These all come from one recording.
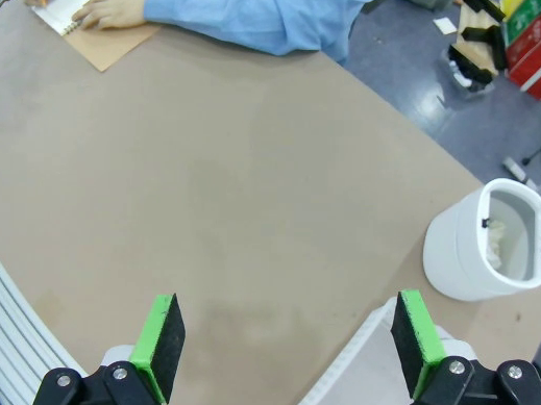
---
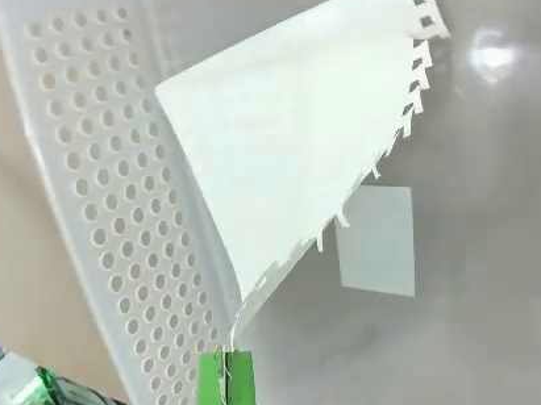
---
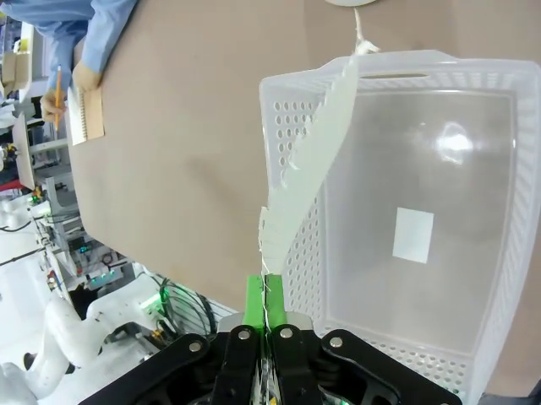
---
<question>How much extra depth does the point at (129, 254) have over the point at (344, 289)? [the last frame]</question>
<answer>370 millimeters</answer>
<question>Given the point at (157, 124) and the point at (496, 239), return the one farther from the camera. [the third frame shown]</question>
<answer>the point at (157, 124)</answer>
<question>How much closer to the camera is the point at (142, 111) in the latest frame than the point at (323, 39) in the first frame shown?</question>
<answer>89 millimeters</answer>
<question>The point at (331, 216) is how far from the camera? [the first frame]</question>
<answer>511 millimeters</answer>
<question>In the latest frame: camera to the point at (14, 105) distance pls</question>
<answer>2524 millimeters</answer>
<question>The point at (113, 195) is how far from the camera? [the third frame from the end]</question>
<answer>492 millimeters</answer>
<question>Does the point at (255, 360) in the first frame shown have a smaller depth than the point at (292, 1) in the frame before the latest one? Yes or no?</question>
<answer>no</answer>
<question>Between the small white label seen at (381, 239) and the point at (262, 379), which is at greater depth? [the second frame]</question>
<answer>the point at (262, 379)</answer>
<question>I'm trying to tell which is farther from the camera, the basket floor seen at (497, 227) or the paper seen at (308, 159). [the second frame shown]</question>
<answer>the paper</answer>
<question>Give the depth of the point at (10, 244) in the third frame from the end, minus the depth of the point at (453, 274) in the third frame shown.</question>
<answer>204 millimeters</answer>
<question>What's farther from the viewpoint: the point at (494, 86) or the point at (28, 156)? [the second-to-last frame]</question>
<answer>the point at (28, 156)</answer>
